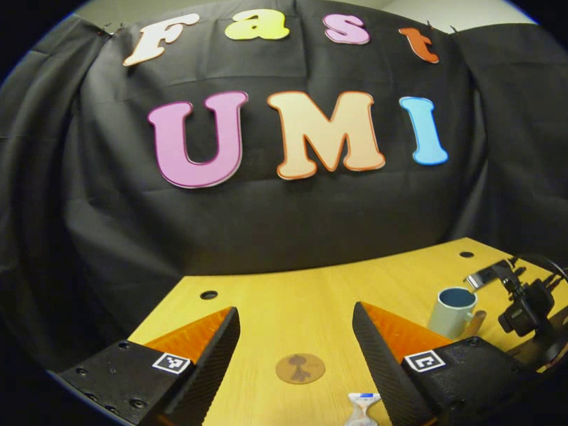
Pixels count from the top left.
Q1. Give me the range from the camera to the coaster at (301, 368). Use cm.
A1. ~29 centimetres

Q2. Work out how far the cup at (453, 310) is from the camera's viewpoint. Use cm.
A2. ~24 centimetres

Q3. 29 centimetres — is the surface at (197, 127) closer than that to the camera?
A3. no

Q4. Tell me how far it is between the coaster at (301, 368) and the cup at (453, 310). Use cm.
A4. ~26 centimetres

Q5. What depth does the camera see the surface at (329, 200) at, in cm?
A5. ~66 centimetres

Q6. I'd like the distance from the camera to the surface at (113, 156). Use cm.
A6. ~55 centimetres

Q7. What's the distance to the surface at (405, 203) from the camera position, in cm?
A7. ~66 centimetres

